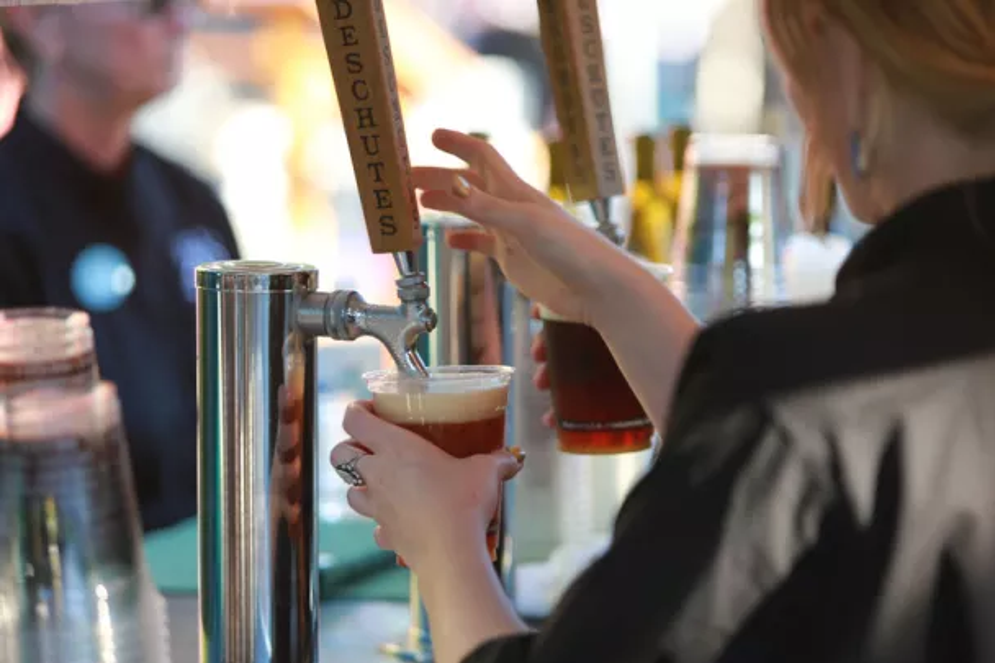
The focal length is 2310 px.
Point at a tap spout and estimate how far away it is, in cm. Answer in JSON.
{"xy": [375, 320], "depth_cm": 145.0}
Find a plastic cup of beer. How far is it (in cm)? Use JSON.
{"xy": [450, 413], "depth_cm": 144.5}
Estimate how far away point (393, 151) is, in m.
1.416
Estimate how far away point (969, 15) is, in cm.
123.8
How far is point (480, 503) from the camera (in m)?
1.417
